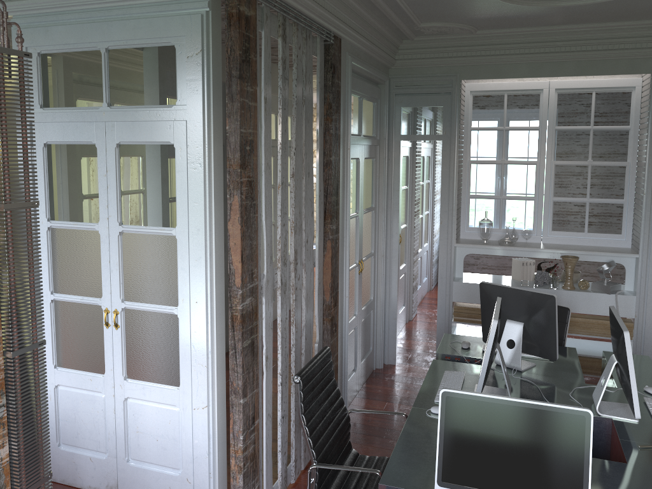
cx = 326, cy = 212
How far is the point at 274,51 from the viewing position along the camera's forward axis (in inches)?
216

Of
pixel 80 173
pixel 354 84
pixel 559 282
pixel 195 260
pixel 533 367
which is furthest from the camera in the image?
pixel 559 282

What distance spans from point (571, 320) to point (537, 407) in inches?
131

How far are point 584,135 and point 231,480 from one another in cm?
408

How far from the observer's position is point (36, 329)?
157cm

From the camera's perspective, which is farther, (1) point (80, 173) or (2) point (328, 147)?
(2) point (328, 147)

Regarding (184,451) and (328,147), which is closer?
(184,451)

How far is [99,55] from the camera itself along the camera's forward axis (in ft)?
10.0

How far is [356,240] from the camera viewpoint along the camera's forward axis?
4.59 m

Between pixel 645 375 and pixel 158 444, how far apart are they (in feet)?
9.34

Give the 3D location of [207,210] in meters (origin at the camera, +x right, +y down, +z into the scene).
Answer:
(-0.61, -0.01, 2.91)

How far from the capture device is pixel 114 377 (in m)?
3.22

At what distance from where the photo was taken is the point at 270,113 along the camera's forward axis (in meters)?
2.89

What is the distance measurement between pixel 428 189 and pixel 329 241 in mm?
4451

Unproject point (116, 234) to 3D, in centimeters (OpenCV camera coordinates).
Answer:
(-116, 12, 311)

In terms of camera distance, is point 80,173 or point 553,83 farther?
point 553,83

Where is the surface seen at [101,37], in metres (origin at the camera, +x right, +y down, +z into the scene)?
(-1.19, -0.94, 3.00)

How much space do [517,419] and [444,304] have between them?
336cm

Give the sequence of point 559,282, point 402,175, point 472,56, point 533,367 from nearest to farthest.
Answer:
point 533,367 → point 472,56 → point 559,282 → point 402,175

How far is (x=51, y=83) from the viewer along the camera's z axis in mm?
3176

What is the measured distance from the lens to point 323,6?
323 centimetres

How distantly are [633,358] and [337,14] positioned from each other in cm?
286

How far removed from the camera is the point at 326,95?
3683mm
